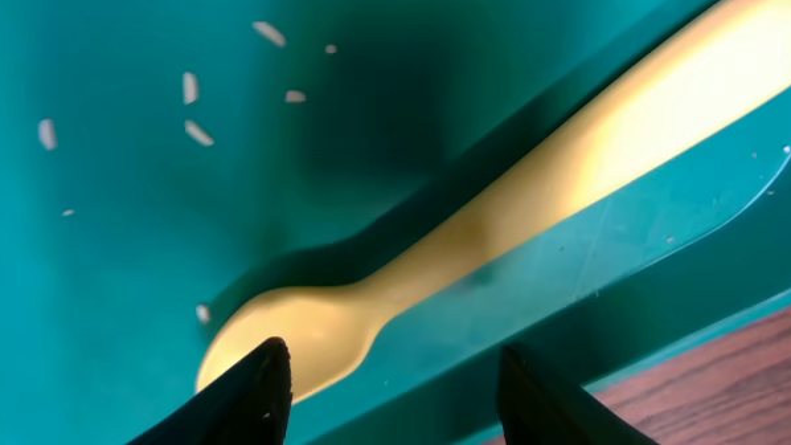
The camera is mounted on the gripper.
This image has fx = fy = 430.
### Distance, please: fingertips to the pale yellow spoon.
A. 5.4 cm B. 3.2 cm C. 9.1 cm
C

